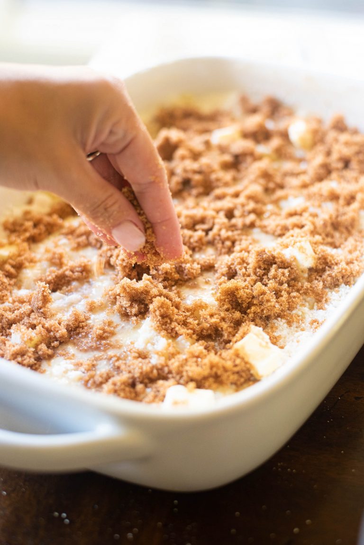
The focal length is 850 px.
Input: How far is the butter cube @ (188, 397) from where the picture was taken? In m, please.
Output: approximately 0.380m
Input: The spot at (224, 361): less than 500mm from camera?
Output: yes
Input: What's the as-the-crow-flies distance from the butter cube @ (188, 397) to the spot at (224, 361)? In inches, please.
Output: approximately 1.4in
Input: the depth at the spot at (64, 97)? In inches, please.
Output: approximately 14.7in
